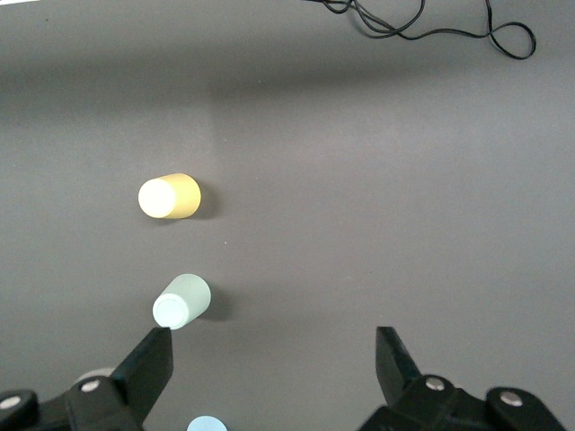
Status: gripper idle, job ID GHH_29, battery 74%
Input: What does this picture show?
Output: A grey surface with a yellow cylinder, a pale mint cylinder and a light blue rounded object on it, a black cable at the top and two black gripper fingers at the bottom.
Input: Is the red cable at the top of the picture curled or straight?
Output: The cable is curled, but it is black, not red.
Input: Could you tell me how far apart the table located at x=274, y=346 and pixel x=431, y=414 really are?
Output: roughly 54.7 centimetres
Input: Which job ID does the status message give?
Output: GHH_29
Input: distance from camera to pixel x=509, y=93?
Output: 54.8 centimetres, roughly.
Input: Need to know if pixel x=431, y=414 is further from the camera than pixel x=517, y=330. (yes/no)
Output: no
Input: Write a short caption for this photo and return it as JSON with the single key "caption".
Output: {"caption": "Pastel cylinders on a grey surface in front of a black gripper"}
Input: What distance is the table located at x=274, y=346 from the camera at?
Output: The depth is 60.6 centimetres.
